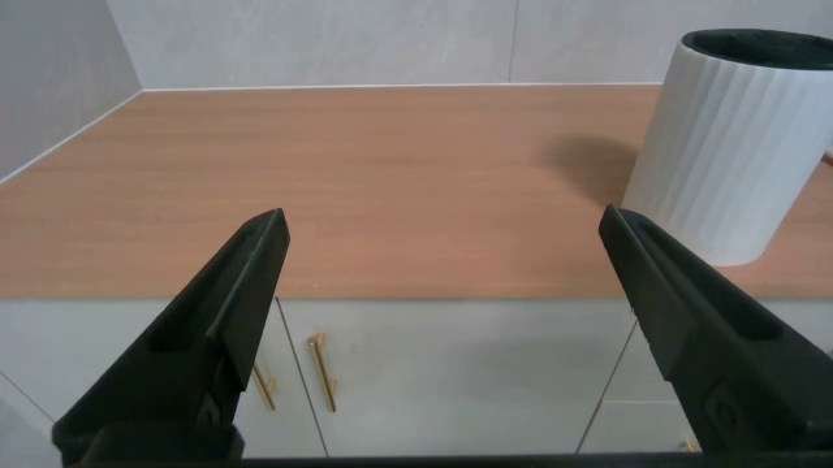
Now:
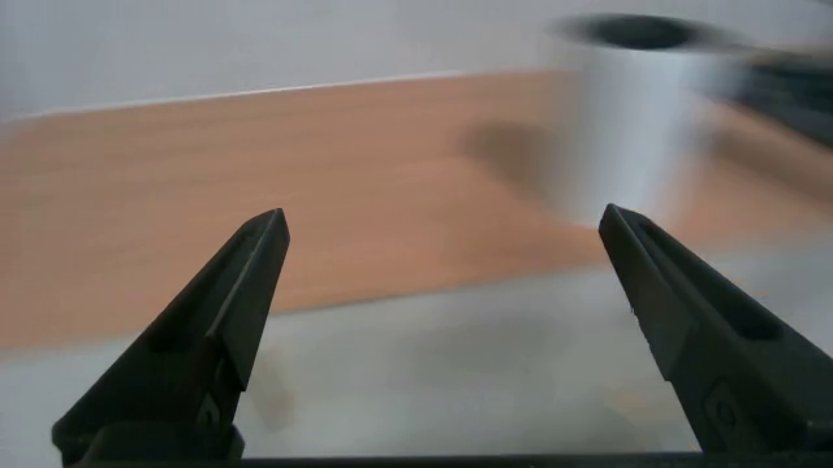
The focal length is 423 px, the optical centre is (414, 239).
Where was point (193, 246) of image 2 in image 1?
hidden
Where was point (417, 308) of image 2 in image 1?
[476, 311]
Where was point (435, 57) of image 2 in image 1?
[529, 66]
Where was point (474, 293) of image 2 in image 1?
[537, 306]
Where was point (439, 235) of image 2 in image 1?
[509, 242]
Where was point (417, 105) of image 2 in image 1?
[504, 111]
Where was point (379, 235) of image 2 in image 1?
[449, 233]
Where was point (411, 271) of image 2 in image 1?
[477, 272]
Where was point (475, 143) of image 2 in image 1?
[560, 155]
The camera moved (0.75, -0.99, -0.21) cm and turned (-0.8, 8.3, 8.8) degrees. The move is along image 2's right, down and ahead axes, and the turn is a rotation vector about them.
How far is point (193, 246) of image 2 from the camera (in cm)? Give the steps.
Same point in image 1: hidden, so can't triangulate
Depth by eye ~ 46.9 cm
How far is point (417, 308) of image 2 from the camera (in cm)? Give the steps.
Same point in image 1: (476, 311)
Lens distortion: small
Without the rotation = (476, 311) rotated by (0.8, -8.3, -8.8) degrees = (424, 299)
Disparity in y = 299 - 308 = -9 px, too small to triangulate
Depth by eye ~ 45.3 cm
